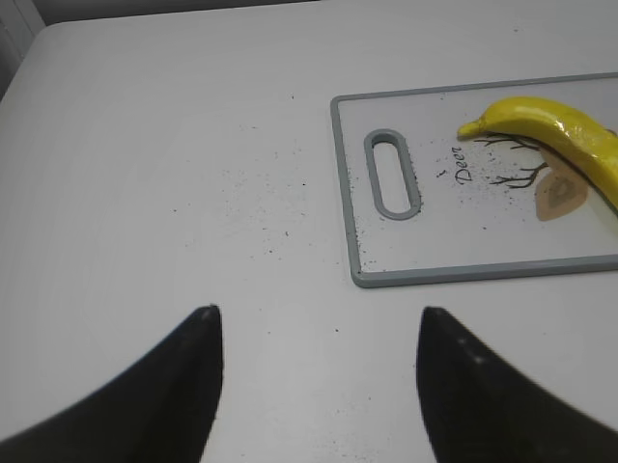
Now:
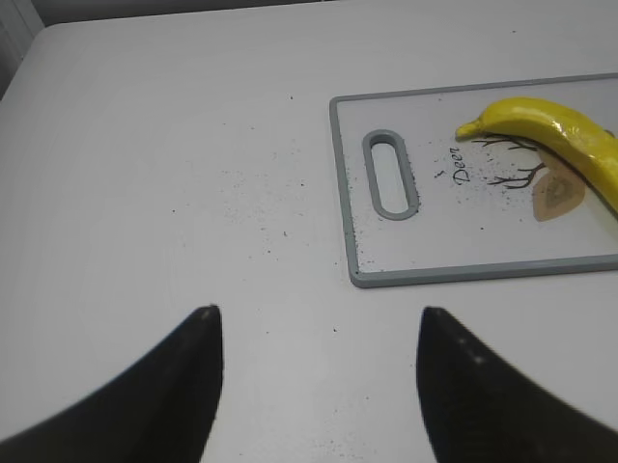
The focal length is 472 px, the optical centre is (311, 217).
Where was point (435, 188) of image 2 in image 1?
[438, 188]
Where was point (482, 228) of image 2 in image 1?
[484, 227]
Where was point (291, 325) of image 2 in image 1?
[292, 325]
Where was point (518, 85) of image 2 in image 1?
[520, 84]
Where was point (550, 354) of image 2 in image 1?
[553, 354]
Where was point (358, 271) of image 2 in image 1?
[360, 271]
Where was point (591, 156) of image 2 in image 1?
[594, 156]
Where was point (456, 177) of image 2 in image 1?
[458, 176]
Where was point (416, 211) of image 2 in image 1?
[418, 211]
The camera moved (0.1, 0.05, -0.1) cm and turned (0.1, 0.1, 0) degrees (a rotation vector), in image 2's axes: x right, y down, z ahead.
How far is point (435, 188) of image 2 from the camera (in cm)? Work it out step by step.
Match in image 1: (438, 188)
Lens distortion: small
Corrected for the turn = (438, 188) rotated by (-0.1, -0.1, 0) degrees = (437, 189)
Shift in x = 437 − 435 = 2 px, too small to triangulate
Estimated depth ≈ 42.4 cm
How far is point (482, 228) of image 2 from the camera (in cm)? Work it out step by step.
Match in image 1: (484, 227)
Lens distortion: small
Corrected for the turn = (484, 227) rotated by (-0.1, -0.1, 0) degrees = (483, 228)
Shift in x = 483 − 482 = 1 px, too small to triangulate
Estimated depth ≈ 39.6 cm
